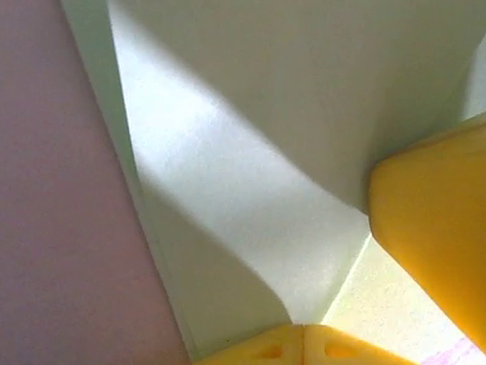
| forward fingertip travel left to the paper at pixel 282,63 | 1 cm |
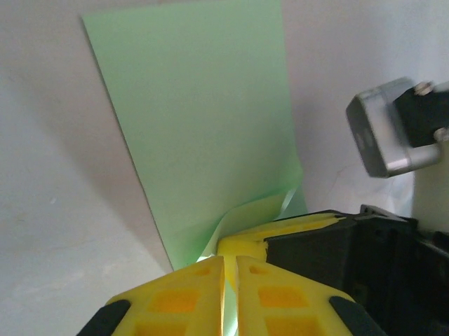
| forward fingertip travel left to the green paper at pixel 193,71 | 6 cm |
